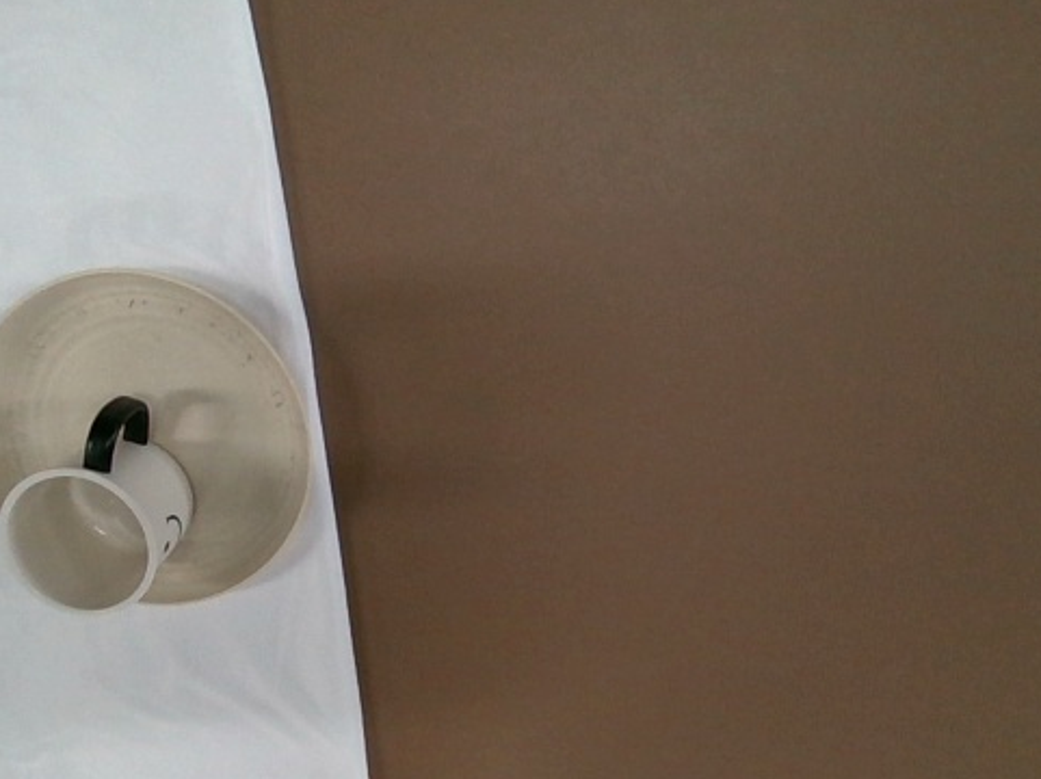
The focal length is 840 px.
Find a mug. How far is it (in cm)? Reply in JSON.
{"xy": [91, 526], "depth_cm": 57.2}
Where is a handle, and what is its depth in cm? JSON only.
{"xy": [126, 414], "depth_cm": 52.1}
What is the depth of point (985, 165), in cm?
48.1
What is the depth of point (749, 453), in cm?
54.8
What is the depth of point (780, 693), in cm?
60.9
